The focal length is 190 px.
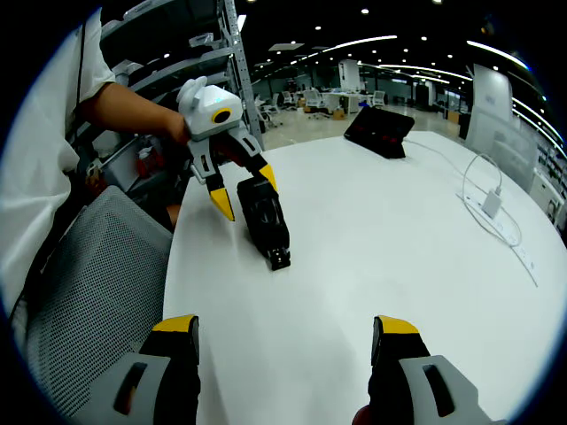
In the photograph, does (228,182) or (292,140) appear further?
(292,140)

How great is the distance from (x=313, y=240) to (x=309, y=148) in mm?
370

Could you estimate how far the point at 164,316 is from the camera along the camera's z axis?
0.182 m

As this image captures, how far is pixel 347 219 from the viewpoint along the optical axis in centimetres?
27.4

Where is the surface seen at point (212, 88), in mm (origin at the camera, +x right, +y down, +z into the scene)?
(-96, -179, 184)

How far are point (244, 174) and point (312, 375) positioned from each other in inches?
16.95

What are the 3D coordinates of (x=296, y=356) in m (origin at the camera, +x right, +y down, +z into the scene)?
(0.010, 0.123, 0.143)

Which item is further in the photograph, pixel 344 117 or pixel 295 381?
pixel 344 117

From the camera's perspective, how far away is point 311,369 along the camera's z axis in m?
0.131

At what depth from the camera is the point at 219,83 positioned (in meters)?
1.370

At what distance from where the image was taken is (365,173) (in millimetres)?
375

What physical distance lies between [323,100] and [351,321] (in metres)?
4.426

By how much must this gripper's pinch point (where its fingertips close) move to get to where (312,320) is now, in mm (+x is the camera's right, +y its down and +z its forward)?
(23, 34, 45)

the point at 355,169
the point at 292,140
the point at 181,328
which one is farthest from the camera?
the point at 292,140

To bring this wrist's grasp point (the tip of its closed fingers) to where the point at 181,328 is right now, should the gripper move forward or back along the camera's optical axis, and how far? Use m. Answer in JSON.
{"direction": "back", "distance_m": 0.042}

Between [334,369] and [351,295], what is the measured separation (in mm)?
83

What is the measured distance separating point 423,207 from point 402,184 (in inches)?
3.14

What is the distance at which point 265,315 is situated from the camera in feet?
0.590

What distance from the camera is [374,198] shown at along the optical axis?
304mm

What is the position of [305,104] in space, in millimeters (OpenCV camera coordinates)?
(463, -2825, 3762)

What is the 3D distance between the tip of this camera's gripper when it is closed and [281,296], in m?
0.073

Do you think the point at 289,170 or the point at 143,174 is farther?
the point at 143,174

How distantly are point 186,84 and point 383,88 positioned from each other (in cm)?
605.9

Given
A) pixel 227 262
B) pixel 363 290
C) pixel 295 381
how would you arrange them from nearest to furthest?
pixel 295 381, pixel 363 290, pixel 227 262

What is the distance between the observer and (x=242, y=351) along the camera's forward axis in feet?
0.496

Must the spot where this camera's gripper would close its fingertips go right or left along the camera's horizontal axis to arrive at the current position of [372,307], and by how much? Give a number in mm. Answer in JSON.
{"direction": "right", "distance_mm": 87}

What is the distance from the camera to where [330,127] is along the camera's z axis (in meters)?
2.963
